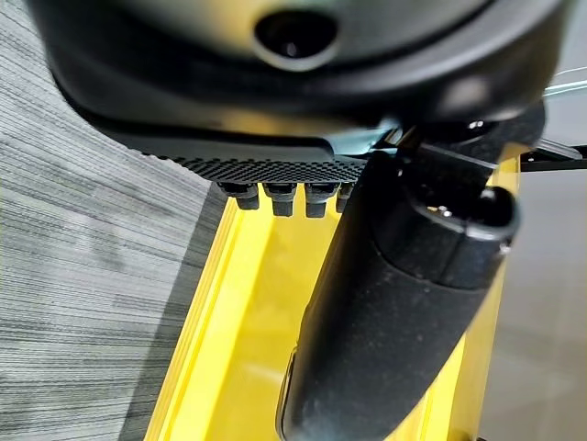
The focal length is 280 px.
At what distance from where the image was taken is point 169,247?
63.6 centimetres

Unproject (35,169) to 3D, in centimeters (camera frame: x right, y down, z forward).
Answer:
(-45.7, -10.3, 45.7)

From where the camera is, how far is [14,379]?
18.30 inches

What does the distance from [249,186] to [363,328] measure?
0.357 ft

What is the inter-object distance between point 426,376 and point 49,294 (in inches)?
25.71

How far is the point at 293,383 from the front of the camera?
84 millimetres

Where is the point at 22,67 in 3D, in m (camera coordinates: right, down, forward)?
(-0.456, -0.261, 0.427)

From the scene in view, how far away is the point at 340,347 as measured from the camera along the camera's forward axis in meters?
0.072

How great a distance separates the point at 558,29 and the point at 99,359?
0.749 metres

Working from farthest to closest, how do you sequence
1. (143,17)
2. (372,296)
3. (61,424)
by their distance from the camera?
(61,424) → (372,296) → (143,17)

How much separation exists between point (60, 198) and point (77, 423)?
440 millimetres

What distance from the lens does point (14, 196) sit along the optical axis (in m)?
0.442

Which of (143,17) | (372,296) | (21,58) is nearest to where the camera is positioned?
(143,17)

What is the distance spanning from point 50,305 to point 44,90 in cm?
37.0

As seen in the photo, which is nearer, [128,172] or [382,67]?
[382,67]

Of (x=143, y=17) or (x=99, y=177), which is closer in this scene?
(x=143, y=17)

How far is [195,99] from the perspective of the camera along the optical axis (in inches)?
1.97

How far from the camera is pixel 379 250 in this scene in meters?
0.060

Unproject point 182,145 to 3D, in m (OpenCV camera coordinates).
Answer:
(-0.028, -0.019, 0.062)

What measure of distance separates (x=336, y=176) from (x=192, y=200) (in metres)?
0.635

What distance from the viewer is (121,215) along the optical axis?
560mm

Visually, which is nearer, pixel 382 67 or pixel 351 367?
pixel 382 67

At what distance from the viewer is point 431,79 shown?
46mm
